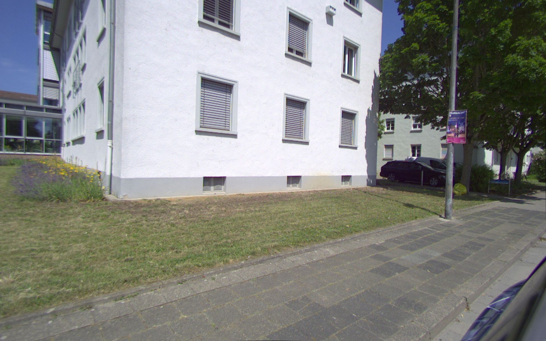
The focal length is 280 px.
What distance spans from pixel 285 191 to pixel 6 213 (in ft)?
24.0

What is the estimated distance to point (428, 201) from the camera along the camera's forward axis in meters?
9.87

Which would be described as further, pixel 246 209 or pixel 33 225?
pixel 246 209

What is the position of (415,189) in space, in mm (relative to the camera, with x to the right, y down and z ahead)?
(7145, 1030, 13808)

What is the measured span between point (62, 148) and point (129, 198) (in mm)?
19019

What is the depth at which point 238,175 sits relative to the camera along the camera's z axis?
9060mm

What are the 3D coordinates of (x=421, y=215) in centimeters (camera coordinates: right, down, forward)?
(397, 121, 735)

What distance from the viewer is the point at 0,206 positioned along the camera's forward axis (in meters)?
6.01

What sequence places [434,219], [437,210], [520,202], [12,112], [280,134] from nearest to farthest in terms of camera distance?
[434,219] → [437,210] → [280,134] → [520,202] → [12,112]

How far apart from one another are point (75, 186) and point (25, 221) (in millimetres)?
2291

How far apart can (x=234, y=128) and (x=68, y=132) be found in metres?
15.1

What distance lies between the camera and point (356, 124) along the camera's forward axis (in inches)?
520

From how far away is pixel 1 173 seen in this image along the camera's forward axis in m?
13.3

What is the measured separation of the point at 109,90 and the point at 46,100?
891 inches

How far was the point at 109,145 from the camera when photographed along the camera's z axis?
7.57m

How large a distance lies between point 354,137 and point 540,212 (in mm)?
6913

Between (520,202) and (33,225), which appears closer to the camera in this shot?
(33,225)

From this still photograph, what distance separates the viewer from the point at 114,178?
7.47 meters

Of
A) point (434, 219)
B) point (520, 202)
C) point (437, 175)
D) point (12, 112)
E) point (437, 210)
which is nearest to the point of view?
point (434, 219)

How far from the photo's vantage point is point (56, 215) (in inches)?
207

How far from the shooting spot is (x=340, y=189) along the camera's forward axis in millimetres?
11709

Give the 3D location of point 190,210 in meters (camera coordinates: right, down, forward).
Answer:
(-1.73, 0.92, 6.22)

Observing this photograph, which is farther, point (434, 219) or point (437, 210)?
point (437, 210)
